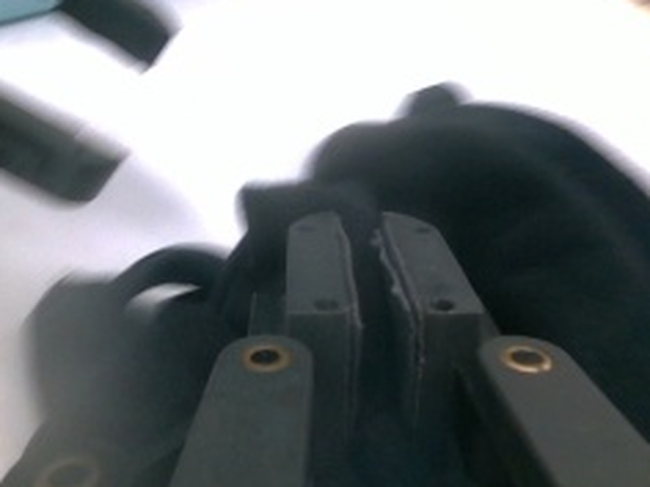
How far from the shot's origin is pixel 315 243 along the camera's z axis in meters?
0.097

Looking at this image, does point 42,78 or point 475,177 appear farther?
point 42,78

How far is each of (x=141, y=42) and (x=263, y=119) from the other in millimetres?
83

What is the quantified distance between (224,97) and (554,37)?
8.27 inches

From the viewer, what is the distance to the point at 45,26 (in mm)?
330

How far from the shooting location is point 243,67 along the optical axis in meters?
0.319

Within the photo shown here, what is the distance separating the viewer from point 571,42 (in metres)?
0.365

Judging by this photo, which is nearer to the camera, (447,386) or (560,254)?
(447,386)

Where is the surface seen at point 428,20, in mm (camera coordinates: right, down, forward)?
(64, -138, 368)

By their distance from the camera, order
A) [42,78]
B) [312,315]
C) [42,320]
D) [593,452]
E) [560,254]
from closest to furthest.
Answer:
[593,452], [312,315], [560,254], [42,320], [42,78]

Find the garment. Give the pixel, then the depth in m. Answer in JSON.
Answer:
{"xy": [590, 254], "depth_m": 0.149}

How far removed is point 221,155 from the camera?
0.891ft

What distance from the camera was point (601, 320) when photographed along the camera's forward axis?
137 millimetres

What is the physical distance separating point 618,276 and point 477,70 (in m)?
0.221

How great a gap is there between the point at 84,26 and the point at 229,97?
9.6 centimetres

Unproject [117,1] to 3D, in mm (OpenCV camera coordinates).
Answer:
(-75, -88, 210)

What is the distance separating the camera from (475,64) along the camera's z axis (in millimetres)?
339

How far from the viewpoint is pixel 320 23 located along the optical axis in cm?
35.7
